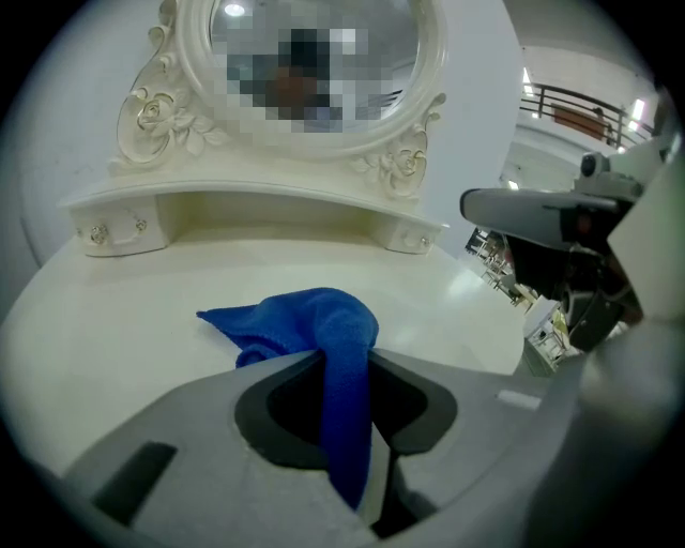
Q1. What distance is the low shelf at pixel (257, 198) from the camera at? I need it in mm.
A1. 257

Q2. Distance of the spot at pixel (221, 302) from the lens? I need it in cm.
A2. 13

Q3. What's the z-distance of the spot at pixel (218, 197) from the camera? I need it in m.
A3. 0.22

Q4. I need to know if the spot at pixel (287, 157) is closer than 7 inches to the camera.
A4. No

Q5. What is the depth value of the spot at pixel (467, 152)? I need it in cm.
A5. 41

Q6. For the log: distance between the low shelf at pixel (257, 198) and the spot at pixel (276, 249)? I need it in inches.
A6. 5

